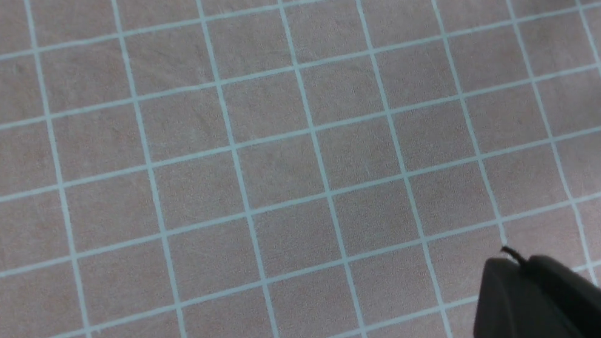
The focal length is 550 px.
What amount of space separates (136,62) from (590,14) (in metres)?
0.296

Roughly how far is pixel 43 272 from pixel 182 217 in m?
0.076

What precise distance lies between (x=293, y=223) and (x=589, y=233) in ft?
0.600

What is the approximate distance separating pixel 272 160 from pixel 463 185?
0.116 meters

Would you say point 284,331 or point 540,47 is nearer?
point 284,331

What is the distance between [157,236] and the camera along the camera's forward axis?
0.302 m

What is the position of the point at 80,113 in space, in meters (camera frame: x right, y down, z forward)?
(-0.123, -0.031, 0.309)

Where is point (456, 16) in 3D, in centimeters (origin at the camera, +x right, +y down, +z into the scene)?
(10.0, -9.8, 35.1)

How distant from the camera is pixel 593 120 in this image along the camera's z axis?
35.1 centimetres

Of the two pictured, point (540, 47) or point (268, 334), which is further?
point (540, 47)

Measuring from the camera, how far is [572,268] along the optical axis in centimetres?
33.0

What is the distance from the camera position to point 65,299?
11.43 inches

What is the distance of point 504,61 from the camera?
0.350 m

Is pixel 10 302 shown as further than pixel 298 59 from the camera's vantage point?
No

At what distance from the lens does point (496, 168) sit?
33.6cm

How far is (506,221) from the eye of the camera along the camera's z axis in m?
0.330

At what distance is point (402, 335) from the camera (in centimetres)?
30.9

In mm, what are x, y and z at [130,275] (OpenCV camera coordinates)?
(-91, 57, 297)

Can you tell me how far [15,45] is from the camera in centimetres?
31.2

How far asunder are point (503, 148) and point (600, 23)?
11.6 cm

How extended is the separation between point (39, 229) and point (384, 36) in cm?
22.8
